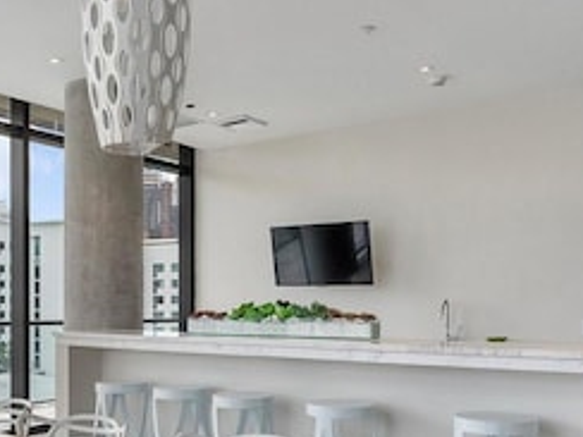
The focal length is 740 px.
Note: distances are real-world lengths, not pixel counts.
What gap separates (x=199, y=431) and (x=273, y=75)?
8.55 feet

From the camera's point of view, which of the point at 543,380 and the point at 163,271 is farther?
the point at 163,271

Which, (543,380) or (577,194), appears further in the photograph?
(577,194)

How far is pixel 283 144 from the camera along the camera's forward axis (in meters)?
7.35

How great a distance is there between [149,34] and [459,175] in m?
5.01

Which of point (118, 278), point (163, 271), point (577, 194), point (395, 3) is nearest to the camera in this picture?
point (395, 3)

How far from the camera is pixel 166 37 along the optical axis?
5.72ft

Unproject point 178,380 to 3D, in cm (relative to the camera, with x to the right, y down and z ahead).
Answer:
(-67, 95, 422)

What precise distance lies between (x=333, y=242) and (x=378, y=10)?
285 centimetres

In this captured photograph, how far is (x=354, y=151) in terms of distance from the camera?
6.96 metres

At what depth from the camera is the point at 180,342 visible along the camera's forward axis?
3.93m

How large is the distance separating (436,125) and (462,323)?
5.42 feet

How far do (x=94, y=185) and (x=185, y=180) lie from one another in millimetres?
2781

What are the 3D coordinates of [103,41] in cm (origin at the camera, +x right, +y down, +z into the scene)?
(-44, -40, 173)

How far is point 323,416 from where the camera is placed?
3.41 meters

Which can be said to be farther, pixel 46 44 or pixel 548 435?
pixel 46 44

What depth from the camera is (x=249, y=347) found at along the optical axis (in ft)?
12.1

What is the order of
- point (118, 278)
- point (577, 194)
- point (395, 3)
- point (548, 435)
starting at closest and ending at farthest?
point (548, 435) < point (395, 3) < point (118, 278) < point (577, 194)

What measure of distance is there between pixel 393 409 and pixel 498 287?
9.20ft

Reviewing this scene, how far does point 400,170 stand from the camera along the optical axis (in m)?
6.72

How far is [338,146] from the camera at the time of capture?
7.05 meters

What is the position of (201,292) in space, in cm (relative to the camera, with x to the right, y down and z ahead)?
(-96, 79, 773)

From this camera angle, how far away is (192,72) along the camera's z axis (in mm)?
5236
